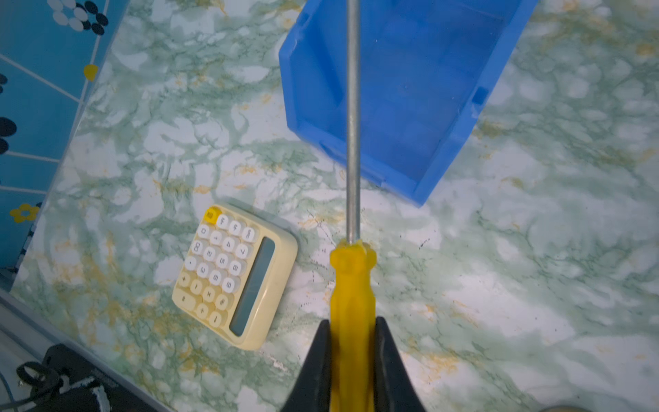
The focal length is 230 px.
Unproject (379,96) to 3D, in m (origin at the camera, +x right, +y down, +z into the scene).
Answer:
(0.043, -0.117, 0.280)

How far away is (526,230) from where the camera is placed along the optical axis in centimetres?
23.4

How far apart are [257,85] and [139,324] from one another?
33.4 centimetres

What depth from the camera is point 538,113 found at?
0.247m

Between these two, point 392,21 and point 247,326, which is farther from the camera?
point 392,21

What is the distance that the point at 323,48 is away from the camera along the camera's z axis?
0.205 metres

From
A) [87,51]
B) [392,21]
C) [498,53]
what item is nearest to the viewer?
[498,53]

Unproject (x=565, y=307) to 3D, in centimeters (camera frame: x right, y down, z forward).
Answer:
(21.1, 9.6, 21.9)

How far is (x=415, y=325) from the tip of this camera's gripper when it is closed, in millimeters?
180

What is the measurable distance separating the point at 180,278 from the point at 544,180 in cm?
41.4

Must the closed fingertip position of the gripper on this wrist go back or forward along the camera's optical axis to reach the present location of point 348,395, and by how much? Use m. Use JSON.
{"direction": "back", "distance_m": 0.018}

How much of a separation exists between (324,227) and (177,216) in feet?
0.685

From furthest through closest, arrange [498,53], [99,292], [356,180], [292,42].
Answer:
[99,292] > [292,42] > [498,53] > [356,180]

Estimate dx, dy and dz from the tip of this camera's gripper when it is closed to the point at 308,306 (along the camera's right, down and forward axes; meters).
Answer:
(-0.040, 0.064, 0.169)

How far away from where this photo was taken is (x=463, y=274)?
239 millimetres

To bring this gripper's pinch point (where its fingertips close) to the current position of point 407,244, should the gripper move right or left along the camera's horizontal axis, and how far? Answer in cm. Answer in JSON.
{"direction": "right", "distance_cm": 7.1}

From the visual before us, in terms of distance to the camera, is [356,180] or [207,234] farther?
[207,234]

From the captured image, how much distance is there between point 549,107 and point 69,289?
0.648 metres

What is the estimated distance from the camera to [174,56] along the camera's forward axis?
1.148 ft

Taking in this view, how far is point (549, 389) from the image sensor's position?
0.698 feet

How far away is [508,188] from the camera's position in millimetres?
243

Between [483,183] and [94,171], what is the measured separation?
0.539 m

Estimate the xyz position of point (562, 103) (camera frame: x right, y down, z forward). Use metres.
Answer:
(0.231, -0.095, 0.244)

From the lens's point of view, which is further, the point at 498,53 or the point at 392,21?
the point at 392,21

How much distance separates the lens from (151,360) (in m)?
0.291

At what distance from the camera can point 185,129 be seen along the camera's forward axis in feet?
1.081

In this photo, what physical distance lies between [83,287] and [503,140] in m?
0.568
